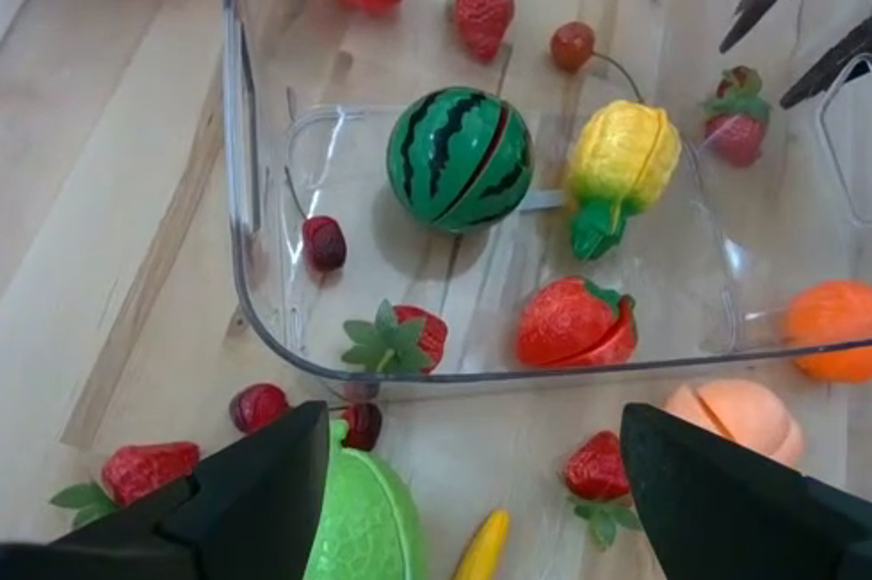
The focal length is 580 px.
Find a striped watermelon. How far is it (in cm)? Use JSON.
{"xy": [460, 157], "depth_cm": 22.6}
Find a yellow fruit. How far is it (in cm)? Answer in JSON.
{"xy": [620, 164], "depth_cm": 26.3}
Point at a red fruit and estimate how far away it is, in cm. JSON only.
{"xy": [575, 324], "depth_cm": 23.8}
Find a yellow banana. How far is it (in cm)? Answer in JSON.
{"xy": [468, 573], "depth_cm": 23.3}
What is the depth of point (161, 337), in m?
0.242
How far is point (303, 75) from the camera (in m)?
0.291
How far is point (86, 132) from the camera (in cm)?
26.0
